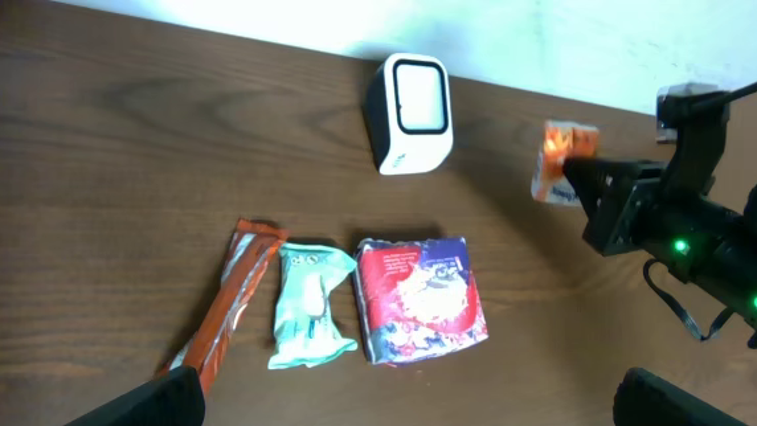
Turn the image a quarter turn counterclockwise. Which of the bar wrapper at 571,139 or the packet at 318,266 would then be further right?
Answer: The packet
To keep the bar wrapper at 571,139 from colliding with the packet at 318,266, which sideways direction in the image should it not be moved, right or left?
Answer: Left
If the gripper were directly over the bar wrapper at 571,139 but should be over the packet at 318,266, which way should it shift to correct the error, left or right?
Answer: Left
